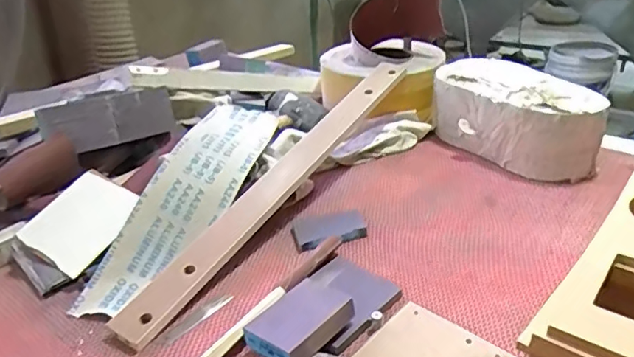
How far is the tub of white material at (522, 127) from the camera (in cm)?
89.3
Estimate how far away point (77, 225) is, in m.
0.791
